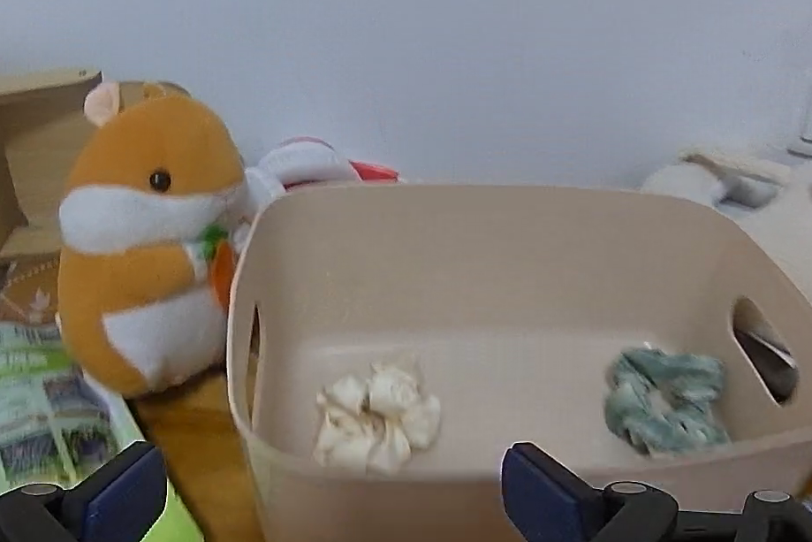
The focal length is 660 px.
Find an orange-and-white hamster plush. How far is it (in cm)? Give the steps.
Location: (148, 240)
Edges: (104, 386), (202, 103)
Size in pixels = sqrt((202 - 104)^2 + (386 - 103)^2) = 299 px
Real size ≈ 16.4 cm
Distance from the camera = focal length * real size / size in pixels = 660 * 16.4 / 299 = 36.2 cm
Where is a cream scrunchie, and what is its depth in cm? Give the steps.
Location: (378, 419)
Edges: (321, 414), (440, 420)
Size in pixels = sqrt((440 - 321)^2 + (420 - 414)^2) = 119 px
Real size ≈ 6.6 cm
Distance from the camera = focal length * real size / size in pixels = 660 * 6.6 / 119 = 36.6 cm
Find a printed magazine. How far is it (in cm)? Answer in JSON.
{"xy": [2, 415], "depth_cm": 33.9}
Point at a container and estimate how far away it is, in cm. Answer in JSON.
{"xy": [531, 247], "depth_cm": 40.1}
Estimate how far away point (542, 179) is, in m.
0.573
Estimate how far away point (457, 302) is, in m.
0.421
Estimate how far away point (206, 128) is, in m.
0.344
